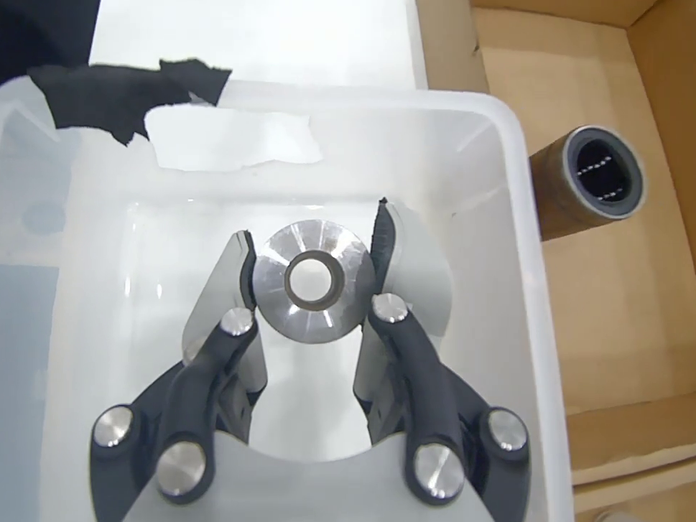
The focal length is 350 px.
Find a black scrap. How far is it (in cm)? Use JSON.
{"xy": [121, 90], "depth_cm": 11.9}
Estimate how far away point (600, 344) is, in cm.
21.7
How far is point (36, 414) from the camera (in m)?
0.171
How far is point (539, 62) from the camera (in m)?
0.265
